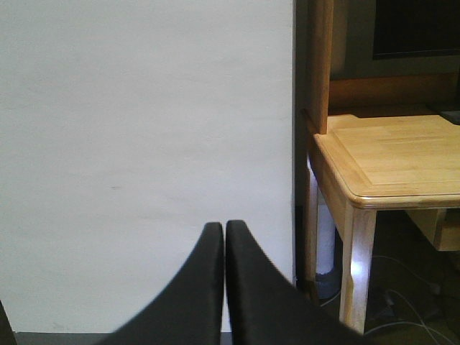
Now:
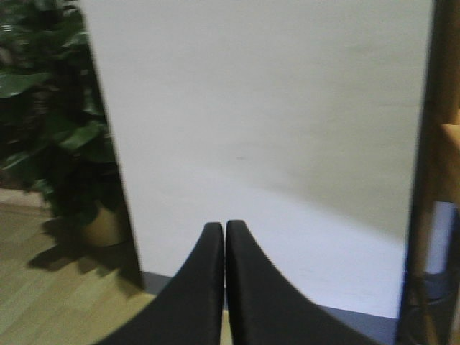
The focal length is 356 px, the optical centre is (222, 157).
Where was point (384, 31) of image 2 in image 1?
[248, 43]
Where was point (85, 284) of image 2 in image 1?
out of view
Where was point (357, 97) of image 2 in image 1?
[230, 112]
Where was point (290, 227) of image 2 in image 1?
[179, 256]
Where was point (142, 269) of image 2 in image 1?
[14, 330]
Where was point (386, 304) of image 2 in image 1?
hidden
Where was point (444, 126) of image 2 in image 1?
[316, 136]
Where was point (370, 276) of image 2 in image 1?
hidden
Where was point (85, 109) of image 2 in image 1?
out of view
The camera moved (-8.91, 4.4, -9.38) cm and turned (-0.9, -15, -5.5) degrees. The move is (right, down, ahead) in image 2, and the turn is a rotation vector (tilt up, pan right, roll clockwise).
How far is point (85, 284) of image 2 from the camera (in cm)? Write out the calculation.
Same point in image 1: out of view, so can't triangulate
Depth ≈ 151.6 cm
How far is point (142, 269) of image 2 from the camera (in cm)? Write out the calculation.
Same point in image 1: (14, 330)
Lens distortion: small
Corrected for the turn = (14, 330) rotated by (0.9, 15, 5.5) degrees = (112, 291)
Parallax in x = 112 − 142 = -30 px
Pixels from centre = 112 − 222 = -110 px
Depth = (focal length × move right − pixels from centre × move ahead) ÷ parallax = (356 × (-8.91) − (-110) × (-9.38)) ÷ (-30) = (-3171.96 − 1031.8) ÷ (-30) = -4203.76 ÷ (-30) = 140.1 cm
